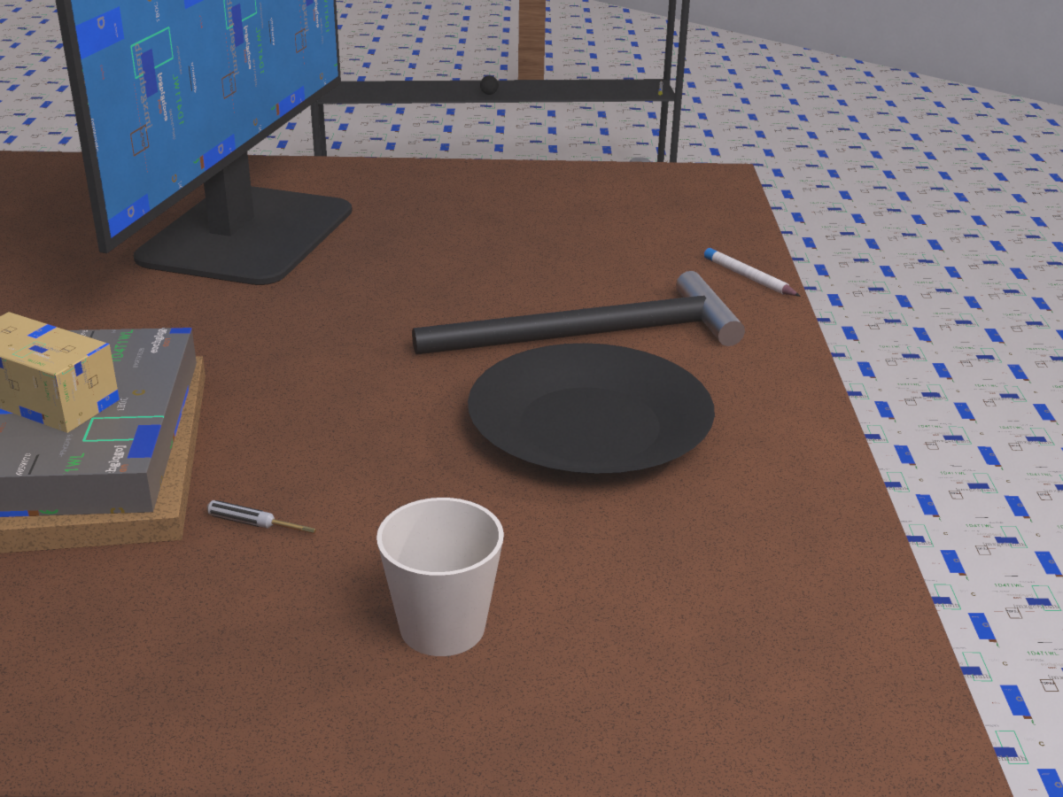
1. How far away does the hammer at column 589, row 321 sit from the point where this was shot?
Approximately 118.8 cm.
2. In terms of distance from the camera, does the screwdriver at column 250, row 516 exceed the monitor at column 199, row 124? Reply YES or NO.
NO.
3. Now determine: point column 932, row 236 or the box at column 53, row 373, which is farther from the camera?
Point column 932, row 236.
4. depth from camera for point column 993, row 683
Approximately 175.7 cm.
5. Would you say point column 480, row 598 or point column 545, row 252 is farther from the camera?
Point column 545, row 252.
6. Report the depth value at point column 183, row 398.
Approximately 104.0 cm.
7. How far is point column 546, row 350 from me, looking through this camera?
Approximately 113.1 cm.
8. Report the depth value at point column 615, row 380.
Approximately 111.7 cm.
